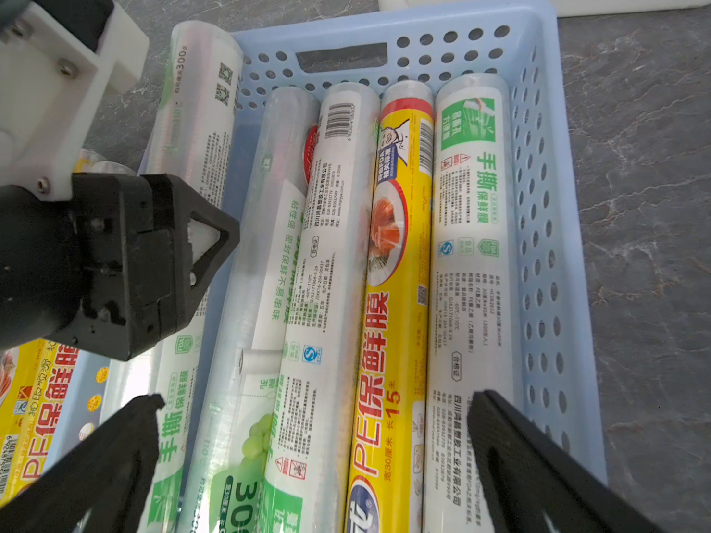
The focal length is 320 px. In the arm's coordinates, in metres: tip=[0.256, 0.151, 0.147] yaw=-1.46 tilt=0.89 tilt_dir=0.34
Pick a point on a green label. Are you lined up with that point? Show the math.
Green label: at (467, 123)
Where the gripper would land if lowered vertically: (359, 400)
Error right in the picture ≈ 0.080 m
Error up in the picture ≈ 0.155 m
Picture right, in the arm's axes = (cos(yaw), sin(yaw)) = (cos(-1.46), sin(-1.46)) = (0.111, -0.994)
Picture up, in the arm's axes = (-sin(yaw), cos(yaw)) = (0.994, 0.111)
Move = error right · picture right + error up · picture up = 0.080 · (0.111, -0.994) + 0.155 · (0.994, 0.111) = (0.163, -0.062) m
Goal = tip + move = (0.256, 0.151) + (0.163, -0.062) = (0.419, 0.089) m
Distance to move = √(0.163² + (-0.062)²) = 0.174 m
Lined up (within 0.02 m)? 0.174 ≥ 0.02, so no
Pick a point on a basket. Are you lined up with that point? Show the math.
Basket: at (499, 35)
Where the gripper would land if lowered vertically: (359, 400)
Error right in the picture ≈ 0.103 m
Error up in the picture ≈ 0.202 m
Picture right, in the arm's axes = (cos(yaw), sin(yaw)) = (cos(-1.46), sin(-1.46)) = (0.111, -0.994)
Picture up, in the arm's axes = (-sin(yaw), cos(yaw)) = (0.994, 0.111)
Move = error right · picture right + error up · picture up = 0.103 · (0.111, -0.994) + 0.202 · (0.994, 0.111) = (0.212, -0.080) m
Goal = tip + move = (0.256, 0.151) + (0.212, -0.080) = (0.468, 0.071) m
Distance to move = √(0.212² + (-0.080)²) = 0.227 m
Lined up (within 0.02 m)? 0.227 ≥ 0.02, so no
